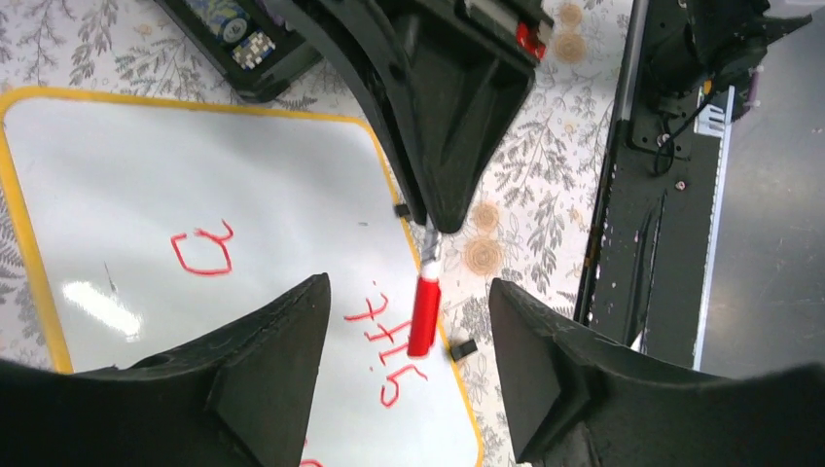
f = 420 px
Q: Looking at this frame, how far are the fingertips from the marker at 428,291 in cm? Answer in a sentence.
A: The gap between the jaw tips and the marker at 428,291 is about 5.5cm.
Q: How far left or right of the fingertips is the whiteboard at 187,203 in cm? Answer in a sentence.
A: Measured sideways from the fingers, the position of the whiteboard at 187,203 is 13.7cm to the left.
Q: Where along the depth axis is the whiteboard at 187,203, counting from the camera in cm? Answer in a sentence.
A: The range from the camera to the whiteboard at 187,203 is 25.5cm.
